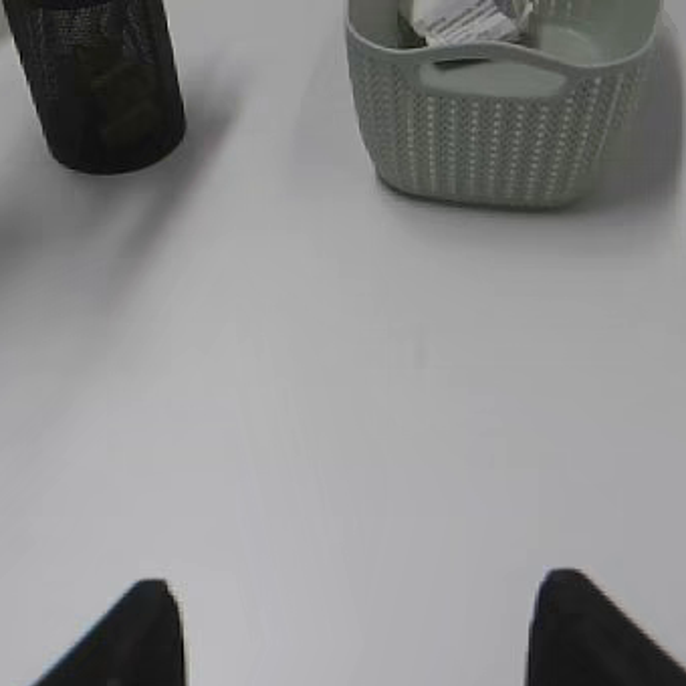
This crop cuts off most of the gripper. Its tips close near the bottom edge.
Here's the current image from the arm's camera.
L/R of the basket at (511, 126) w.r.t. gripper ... right
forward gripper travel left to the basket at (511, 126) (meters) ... 0.383
